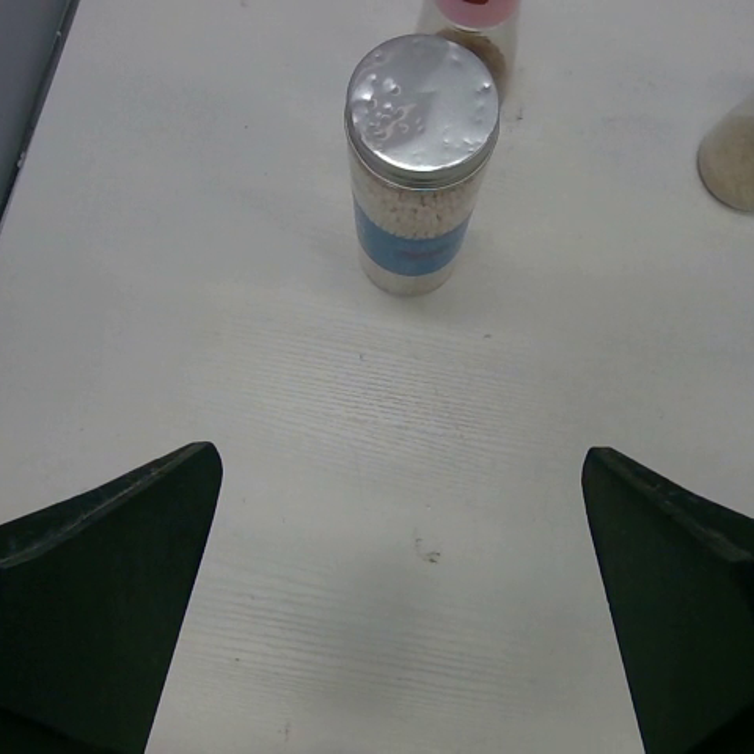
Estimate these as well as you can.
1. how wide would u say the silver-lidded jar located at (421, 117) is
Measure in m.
0.051 m or so.
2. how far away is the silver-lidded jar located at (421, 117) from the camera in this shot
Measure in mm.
Estimated at 218 mm.
